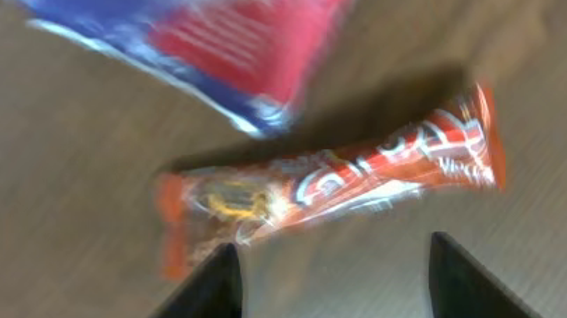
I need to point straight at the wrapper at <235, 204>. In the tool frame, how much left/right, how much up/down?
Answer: left 4.3 cm, down 6.0 cm
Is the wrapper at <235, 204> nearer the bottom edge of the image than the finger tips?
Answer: no
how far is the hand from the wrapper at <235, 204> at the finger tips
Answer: 13.3 cm
